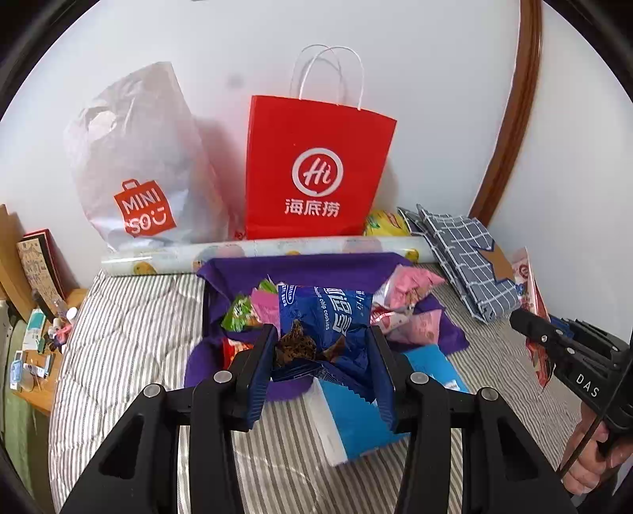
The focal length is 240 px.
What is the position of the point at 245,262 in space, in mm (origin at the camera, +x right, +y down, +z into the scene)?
(-116, -10, 358)

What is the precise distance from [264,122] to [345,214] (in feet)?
0.714

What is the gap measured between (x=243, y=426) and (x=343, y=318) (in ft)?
0.226

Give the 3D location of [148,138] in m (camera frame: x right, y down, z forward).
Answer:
(-0.218, -0.165, 0.216)

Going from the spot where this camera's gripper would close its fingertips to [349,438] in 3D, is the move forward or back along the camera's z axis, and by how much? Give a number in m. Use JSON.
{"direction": "forward", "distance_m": 0.031}

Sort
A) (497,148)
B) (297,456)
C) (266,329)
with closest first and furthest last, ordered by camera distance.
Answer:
(266,329)
(297,456)
(497,148)

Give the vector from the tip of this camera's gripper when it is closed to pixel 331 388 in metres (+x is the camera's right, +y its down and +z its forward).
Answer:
(0.009, 0.071, 0.068)

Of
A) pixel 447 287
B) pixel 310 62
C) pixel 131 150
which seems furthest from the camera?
pixel 447 287

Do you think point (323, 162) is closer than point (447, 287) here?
Yes

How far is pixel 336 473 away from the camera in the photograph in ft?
0.574

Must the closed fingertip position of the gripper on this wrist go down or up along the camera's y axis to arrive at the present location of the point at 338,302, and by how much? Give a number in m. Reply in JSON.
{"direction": "up", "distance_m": 0.018}

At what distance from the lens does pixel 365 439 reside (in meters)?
0.162

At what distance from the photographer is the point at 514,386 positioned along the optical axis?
27.0 centimetres

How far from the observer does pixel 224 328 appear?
0.269 metres

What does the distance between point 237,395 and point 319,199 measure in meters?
0.374

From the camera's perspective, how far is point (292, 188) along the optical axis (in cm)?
38.4

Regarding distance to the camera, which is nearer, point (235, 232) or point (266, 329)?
point (266, 329)

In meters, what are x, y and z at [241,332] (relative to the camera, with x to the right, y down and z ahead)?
(-0.095, 0.075, 0.273)

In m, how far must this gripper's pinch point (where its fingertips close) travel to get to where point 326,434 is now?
0.129

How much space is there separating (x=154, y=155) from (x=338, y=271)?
340 millimetres

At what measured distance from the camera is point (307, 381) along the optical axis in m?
0.223

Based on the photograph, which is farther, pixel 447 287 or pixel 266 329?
pixel 447 287

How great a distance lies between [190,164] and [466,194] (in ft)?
2.383

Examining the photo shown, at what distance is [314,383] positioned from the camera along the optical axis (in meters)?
0.213

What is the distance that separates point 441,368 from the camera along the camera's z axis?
0.745 ft

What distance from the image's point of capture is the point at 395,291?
0.913ft

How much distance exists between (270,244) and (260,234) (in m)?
0.057
